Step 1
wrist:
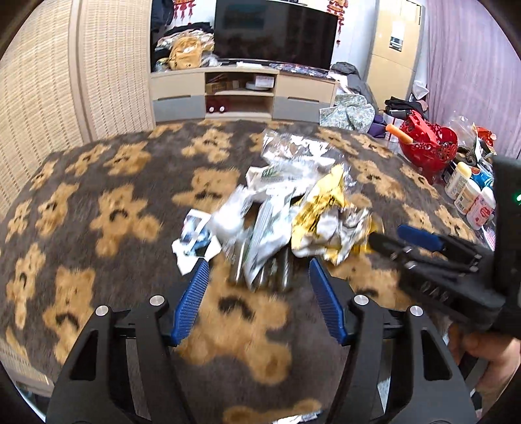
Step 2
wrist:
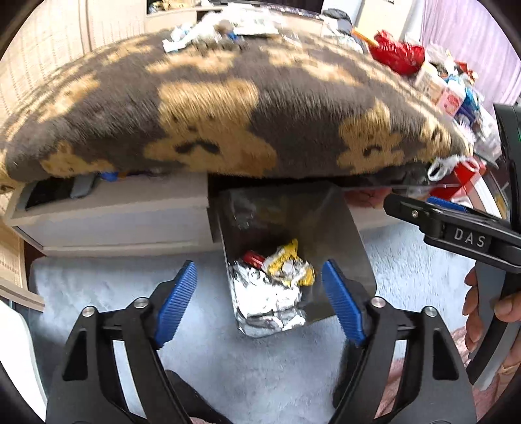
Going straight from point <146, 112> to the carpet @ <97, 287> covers 49.6 centimeters.
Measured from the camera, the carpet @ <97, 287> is 36.3 centimeters away.
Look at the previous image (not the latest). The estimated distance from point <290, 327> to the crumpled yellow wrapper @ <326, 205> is 12.0 centimeters.
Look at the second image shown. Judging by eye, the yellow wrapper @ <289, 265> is 40.0 centimeters from the camera.
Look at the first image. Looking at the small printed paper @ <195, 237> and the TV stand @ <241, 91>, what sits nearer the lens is the small printed paper.
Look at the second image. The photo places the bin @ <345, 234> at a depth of 28.8 centimeters.
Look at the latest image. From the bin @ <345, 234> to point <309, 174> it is 11.9 centimeters.
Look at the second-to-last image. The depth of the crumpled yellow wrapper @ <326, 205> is 19.1 centimeters.
